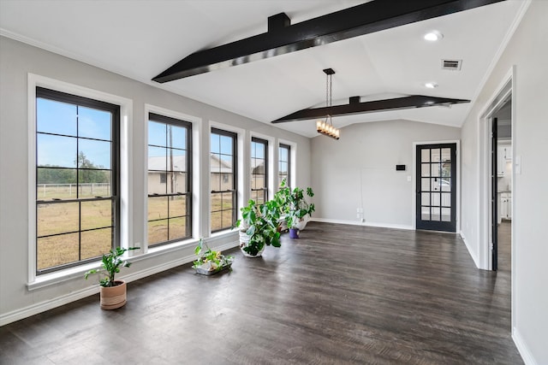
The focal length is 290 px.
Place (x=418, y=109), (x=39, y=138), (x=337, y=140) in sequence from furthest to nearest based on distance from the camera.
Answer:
(x=337, y=140)
(x=418, y=109)
(x=39, y=138)

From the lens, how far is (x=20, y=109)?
274cm

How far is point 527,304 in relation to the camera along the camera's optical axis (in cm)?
210

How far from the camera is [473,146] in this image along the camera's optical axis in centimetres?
485

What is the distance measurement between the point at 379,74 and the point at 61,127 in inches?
169

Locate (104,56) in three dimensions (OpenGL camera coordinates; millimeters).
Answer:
(-1868, 1384, -3213)

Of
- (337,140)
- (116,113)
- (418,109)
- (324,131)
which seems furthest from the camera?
(337,140)

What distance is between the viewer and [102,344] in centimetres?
235

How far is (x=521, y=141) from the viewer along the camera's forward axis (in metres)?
2.18

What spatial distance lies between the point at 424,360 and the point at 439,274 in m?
2.23

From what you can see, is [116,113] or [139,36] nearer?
[139,36]

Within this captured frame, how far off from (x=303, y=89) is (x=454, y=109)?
2.94m

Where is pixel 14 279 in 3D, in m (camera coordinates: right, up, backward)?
(-2.40, -0.90, -2.70)

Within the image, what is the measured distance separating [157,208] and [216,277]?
1318 mm

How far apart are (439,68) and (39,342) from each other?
16.6 ft

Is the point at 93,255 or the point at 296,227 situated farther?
the point at 296,227

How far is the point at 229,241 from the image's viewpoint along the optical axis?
5.53 m

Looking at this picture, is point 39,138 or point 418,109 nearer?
point 39,138

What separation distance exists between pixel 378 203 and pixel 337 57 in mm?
4895

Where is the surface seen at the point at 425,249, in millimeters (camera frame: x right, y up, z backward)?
(2826, -1249, -5465)

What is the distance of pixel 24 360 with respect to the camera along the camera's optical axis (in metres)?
2.15

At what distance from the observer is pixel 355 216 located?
324 inches

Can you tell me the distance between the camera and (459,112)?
18.9 feet
